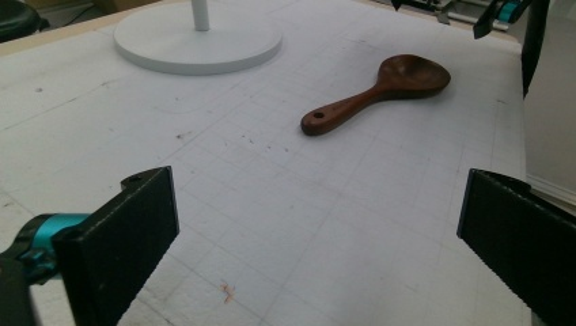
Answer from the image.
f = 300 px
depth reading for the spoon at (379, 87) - 30.1 cm.
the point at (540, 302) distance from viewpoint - 6.6 cm.
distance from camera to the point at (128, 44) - 33.4 cm.
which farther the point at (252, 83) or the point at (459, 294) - The point at (252, 83).
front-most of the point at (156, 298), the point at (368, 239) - The point at (156, 298).
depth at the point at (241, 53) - 33.9 cm.
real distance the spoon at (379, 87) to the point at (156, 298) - 26.5 cm.
